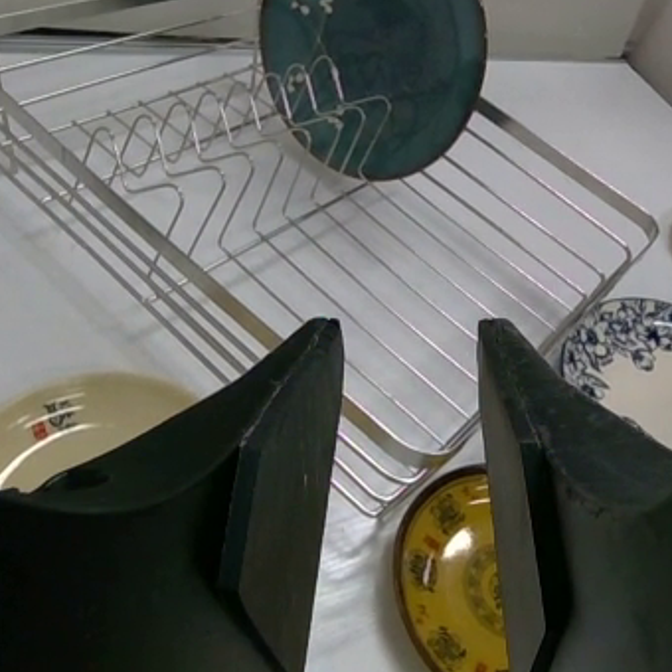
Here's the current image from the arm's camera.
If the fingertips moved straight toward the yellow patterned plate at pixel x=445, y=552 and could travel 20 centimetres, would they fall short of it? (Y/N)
Y
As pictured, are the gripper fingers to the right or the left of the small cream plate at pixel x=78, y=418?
right
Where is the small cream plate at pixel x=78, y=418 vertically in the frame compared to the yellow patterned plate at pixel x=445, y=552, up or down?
up
